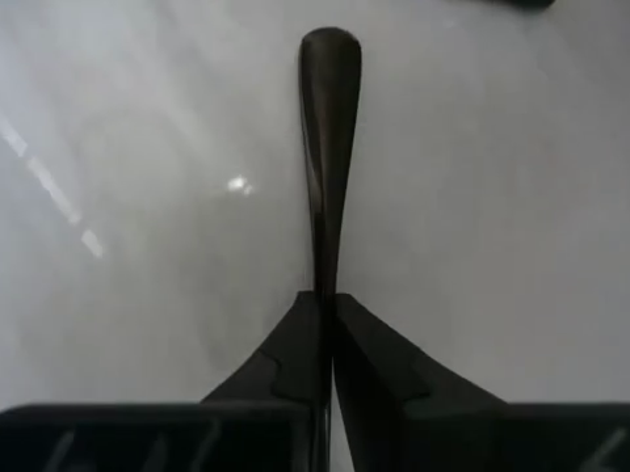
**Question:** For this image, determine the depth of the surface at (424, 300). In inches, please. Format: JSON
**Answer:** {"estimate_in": 3.7}

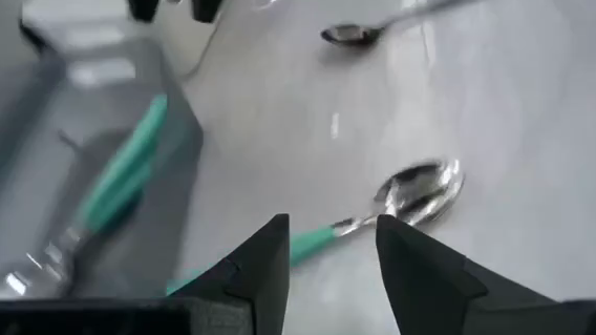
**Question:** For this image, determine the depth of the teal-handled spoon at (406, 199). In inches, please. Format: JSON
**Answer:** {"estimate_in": 8.5}

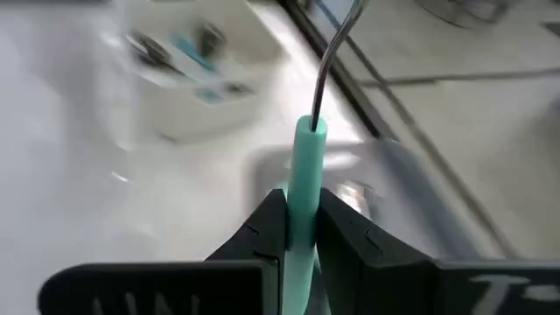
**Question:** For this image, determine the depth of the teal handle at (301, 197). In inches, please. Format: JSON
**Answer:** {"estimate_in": 3.5}

